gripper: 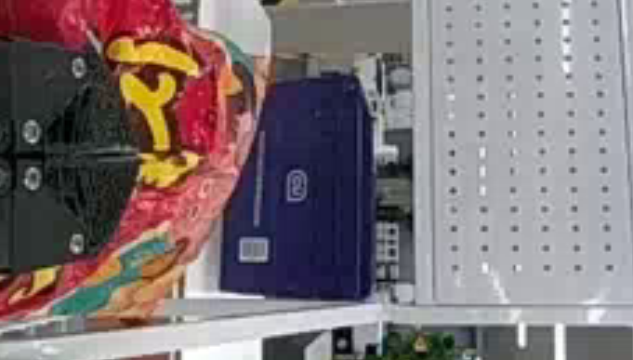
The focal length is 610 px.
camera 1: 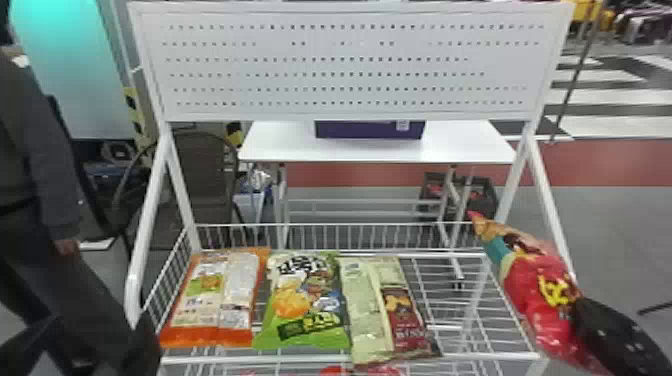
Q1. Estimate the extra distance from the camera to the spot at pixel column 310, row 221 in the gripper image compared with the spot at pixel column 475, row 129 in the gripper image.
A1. 87.3 cm

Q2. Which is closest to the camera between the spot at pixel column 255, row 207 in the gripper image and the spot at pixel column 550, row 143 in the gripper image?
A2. the spot at pixel column 550, row 143 in the gripper image

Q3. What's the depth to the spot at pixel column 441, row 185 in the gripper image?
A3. 51.1 cm

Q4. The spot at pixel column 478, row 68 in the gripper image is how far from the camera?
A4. 51.5 cm

